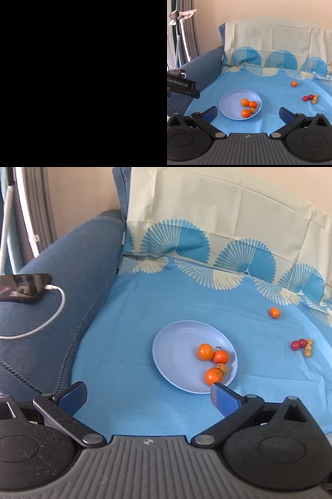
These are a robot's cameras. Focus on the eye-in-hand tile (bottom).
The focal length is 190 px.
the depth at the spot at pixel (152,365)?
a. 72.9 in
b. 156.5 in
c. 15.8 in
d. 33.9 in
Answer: c. 15.8 in
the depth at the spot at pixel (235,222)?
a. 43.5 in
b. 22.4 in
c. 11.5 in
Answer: b. 22.4 in
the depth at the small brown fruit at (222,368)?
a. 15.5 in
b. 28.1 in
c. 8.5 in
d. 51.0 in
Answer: a. 15.5 in
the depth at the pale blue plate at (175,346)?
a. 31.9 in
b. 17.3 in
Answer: b. 17.3 in
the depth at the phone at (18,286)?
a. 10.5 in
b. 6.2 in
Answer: a. 10.5 in
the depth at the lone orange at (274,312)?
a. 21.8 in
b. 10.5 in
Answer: a. 21.8 in
